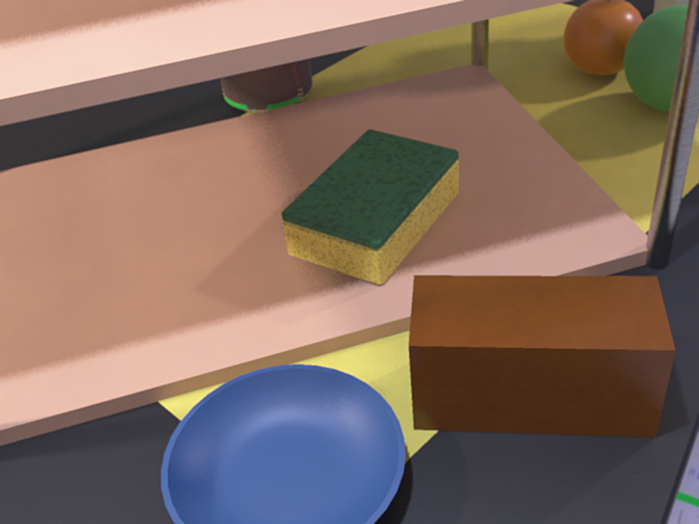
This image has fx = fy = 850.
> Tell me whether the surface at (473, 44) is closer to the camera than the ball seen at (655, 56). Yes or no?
no
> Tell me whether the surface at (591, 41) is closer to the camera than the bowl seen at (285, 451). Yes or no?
no
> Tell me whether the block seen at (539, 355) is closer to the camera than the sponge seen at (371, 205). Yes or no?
yes
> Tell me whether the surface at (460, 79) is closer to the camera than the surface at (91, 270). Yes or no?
no
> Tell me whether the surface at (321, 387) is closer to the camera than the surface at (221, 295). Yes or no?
yes
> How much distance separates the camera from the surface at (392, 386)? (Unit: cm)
It's about 44.4cm away.
